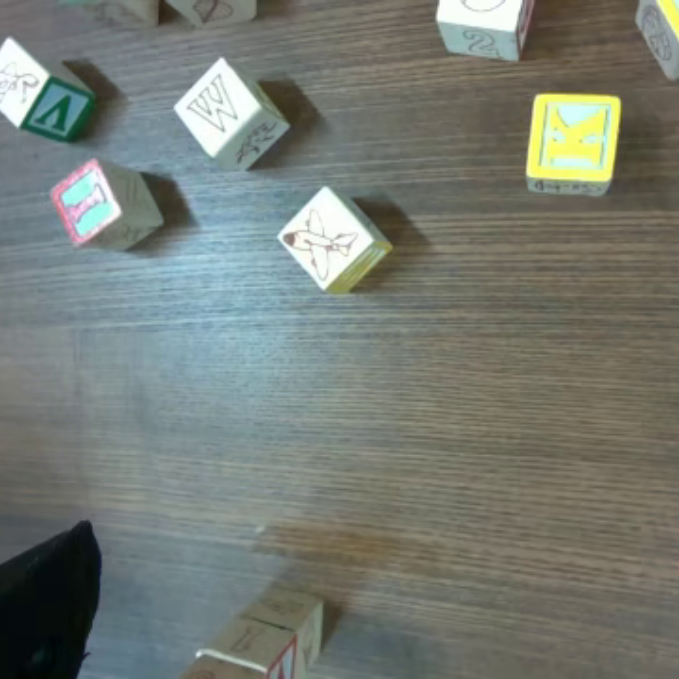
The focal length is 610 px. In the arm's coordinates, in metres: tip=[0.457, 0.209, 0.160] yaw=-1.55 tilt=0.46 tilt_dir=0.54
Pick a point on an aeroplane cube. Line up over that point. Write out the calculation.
Aeroplane cube: pixel (42, 95)
Spot straight below the gripper: (490, 407)
Gap right in the image ≈ -0.203 m
Gap up in the image ≈ 0.139 m
Image right, in the arm's axes = (cos(yaw), sin(yaw)) = (cos(-1.55), sin(-1.55)) = (0.021, -1.000)
Image up, in the arm's axes = (-sin(yaw), cos(yaw)) = (1.000, 0.021)
Move = gap right · image right + gap up · image up = -0.203 · (0.021, -1.000) + 0.139 · (1.000, 0.021) = (0.135, 0.206) m
New position = tip + move = (0.457, 0.209) + (0.135, 0.206) = (0.592, 0.415) m
Length of the move = √(0.135² + 0.206²) = 0.246 m
Lined up to begin with (within 0.02 m)? 0.246 ≥ 0.02, so no
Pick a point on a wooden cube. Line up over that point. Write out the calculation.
Wooden cube: pixel (234, 121)
Spot straight below the gripper: (490, 407)
Gap right in the image ≈ -0.104 m
Gap up in the image ≈ 0.118 m
Image right, in the arm's axes = (cos(yaw), sin(yaw)) = (cos(-1.55), sin(-1.55)) = (0.021, -1.000)
Image up, in the arm's axes = (-sin(yaw), cos(yaw)) = (1.000, 0.021)
Move = gap right · image right + gap up · image up = -0.104 · (0.021, -1.000) + 0.118 · (1.000, 0.021) = (0.116, 0.106) m
New position = tip + move = (0.457, 0.209) + (0.116, 0.106) = (0.573, 0.315) m
Length of the move = √(0.116² + 0.106²) = 0.157 m
Lined up to begin with (within 0.02 m)? 0.157 ≥ 0.02, so no
